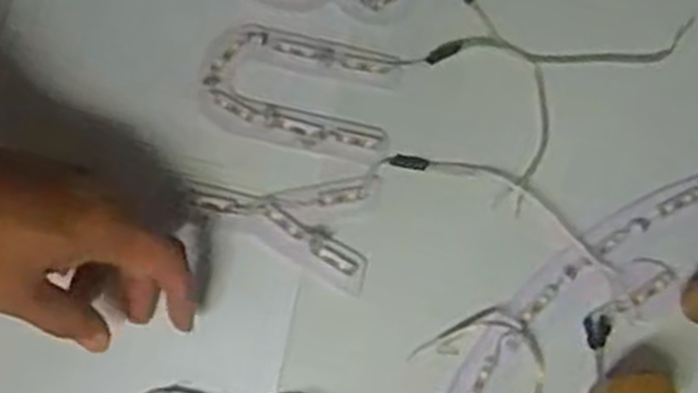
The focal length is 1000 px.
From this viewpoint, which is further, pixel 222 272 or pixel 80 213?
pixel 222 272

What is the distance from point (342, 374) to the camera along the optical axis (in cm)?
53.0

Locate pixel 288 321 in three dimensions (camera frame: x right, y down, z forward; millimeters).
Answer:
(-32, 67, 534)

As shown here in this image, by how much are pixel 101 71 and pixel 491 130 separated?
0.22 metres

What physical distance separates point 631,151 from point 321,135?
0.567ft

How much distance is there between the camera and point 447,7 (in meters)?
0.58

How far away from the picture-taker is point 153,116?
0.54 metres

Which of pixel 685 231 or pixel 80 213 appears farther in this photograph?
pixel 685 231

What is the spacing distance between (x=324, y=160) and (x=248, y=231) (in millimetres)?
58

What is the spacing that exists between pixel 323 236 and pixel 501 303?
0.10m

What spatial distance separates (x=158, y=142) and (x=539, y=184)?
21.0cm

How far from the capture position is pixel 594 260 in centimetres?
54.9

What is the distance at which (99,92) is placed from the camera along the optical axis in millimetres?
538

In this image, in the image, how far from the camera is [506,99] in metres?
0.57

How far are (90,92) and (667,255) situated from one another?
32.6 cm

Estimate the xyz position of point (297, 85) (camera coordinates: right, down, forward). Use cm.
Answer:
(-2.9, -6.2, 55.9)

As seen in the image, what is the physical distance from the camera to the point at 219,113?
0.55 metres

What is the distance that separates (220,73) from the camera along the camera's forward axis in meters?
0.55

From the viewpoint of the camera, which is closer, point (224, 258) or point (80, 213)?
point (80, 213)

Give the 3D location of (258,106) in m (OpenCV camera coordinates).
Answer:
(-0.050, -0.050, 0.553)

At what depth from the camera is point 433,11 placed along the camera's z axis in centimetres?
57.4
